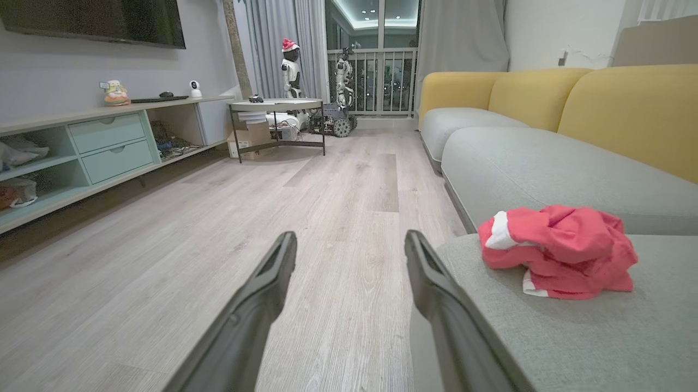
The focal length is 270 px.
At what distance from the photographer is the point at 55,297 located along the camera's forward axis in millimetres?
868

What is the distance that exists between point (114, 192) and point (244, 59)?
183.4cm

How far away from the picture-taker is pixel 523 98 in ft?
6.286

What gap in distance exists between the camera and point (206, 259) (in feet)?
3.415

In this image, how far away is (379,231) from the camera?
1200mm

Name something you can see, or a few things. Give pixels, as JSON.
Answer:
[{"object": "round table", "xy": [276, 103]}]

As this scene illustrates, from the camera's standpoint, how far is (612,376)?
0.800 ft

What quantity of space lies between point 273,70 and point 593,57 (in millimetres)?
3204

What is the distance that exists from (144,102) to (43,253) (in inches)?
46.29

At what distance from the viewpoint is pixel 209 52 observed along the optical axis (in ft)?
8.600

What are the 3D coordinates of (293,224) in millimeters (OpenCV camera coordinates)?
(-262, 134, 1285)

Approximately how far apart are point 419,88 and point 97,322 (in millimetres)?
3589

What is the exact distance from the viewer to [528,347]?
0.285 metres

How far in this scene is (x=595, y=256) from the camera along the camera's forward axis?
0.992 ft

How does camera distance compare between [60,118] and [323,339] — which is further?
[60,118]

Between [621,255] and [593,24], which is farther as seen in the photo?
[593,24]

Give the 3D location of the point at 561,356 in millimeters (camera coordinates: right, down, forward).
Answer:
(216, 163, 270)

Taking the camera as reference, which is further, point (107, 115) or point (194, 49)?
point (194, 49)
